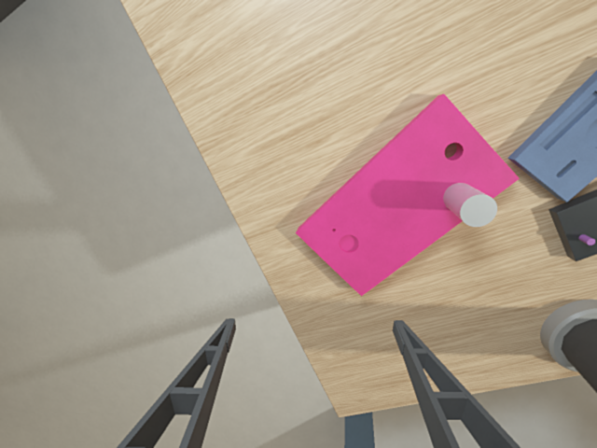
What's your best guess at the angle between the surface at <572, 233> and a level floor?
1 deg.
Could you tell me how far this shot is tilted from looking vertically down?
21 deg.
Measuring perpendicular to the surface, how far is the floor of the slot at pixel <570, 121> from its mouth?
0.3 cm.
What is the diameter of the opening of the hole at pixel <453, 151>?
1.7 cm.
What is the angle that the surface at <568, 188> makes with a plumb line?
90 deg.
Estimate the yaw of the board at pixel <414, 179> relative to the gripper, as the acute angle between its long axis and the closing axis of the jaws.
46 deg.
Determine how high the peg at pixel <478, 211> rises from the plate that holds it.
5.1 cm.
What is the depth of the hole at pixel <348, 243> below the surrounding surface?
0.4 cm.
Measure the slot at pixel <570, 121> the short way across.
1.0 cm.
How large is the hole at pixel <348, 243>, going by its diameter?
2.2 cm.
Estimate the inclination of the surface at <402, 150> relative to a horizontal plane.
0 deg.
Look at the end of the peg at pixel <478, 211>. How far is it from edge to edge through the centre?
2.9 cm.
